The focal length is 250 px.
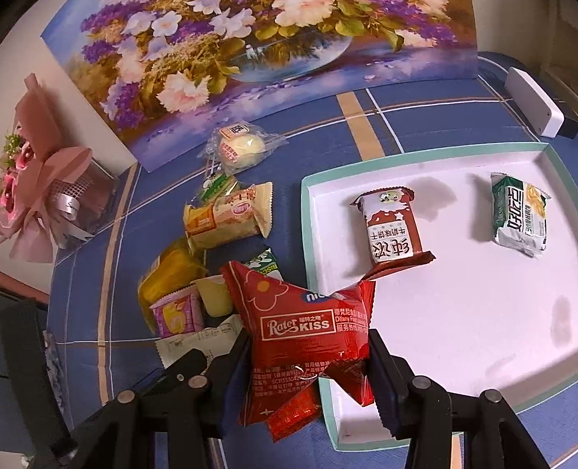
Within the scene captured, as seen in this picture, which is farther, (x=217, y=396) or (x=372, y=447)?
(x=372, y=447)

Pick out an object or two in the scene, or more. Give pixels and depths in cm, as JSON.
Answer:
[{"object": "red Rater Kiss packet", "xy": [302, 326], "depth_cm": 9.2}, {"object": "white tray", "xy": [467, 314], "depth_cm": 15.8}]

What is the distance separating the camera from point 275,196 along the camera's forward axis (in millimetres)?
279

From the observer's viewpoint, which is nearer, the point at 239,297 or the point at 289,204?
the point at 239,297

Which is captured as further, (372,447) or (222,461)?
(222,461)

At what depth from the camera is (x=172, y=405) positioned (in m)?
0.06

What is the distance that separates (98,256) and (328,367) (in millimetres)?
495

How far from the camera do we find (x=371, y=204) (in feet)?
0.66

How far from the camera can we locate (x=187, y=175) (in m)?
0.36

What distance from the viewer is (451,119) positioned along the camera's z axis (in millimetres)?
245

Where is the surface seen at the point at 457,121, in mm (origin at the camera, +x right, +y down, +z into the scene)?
(203, -150, 241)

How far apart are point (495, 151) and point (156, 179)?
1.621 ft

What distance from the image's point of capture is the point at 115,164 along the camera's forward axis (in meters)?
0.47

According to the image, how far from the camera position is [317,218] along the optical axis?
0.24 m

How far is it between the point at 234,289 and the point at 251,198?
151 mm

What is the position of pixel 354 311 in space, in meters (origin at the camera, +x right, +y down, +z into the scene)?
(0.027, 0.031, 0.098)

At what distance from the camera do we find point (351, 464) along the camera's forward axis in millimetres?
137

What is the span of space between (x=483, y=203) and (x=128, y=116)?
49.8 cm
